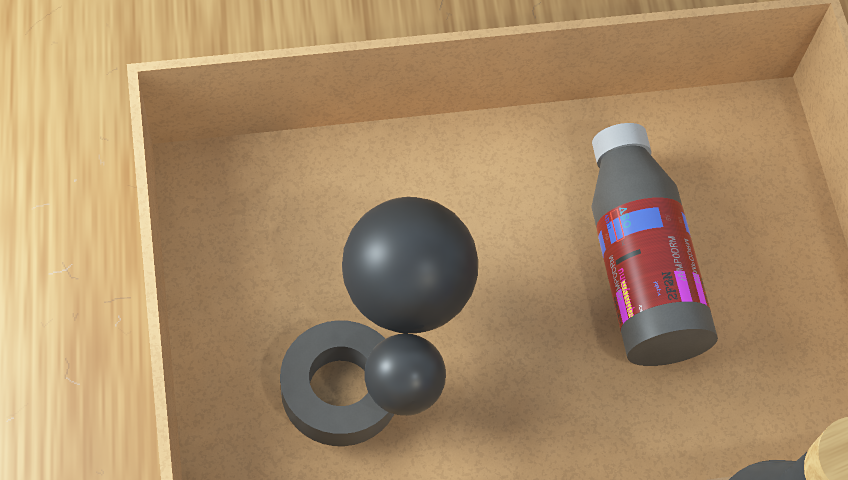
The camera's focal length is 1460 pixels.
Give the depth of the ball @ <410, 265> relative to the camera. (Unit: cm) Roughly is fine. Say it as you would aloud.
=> Sixty-eight centimetres.
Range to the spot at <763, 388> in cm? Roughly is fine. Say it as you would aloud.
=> Seventy-six centimetres.
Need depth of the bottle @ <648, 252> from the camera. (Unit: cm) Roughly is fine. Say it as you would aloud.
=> Seventy-four centimetres.
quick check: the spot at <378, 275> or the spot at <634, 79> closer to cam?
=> The spot at <378, 275>.
